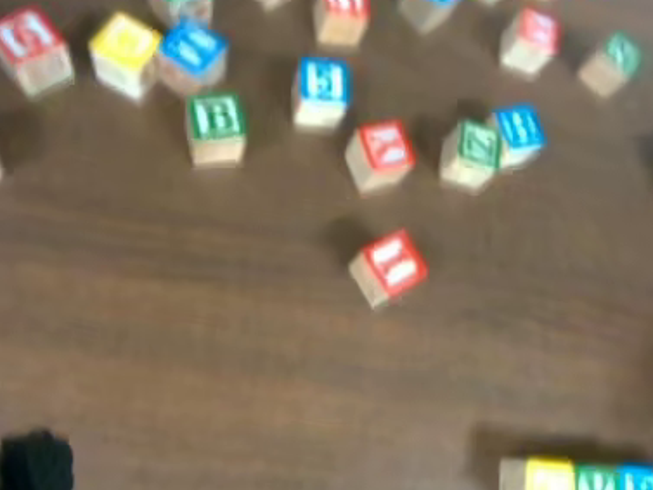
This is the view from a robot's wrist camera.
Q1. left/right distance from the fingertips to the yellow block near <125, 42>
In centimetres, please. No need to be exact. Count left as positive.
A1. 13

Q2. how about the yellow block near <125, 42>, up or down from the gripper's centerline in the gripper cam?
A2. up

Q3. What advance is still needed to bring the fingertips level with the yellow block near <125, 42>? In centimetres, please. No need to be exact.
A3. 28

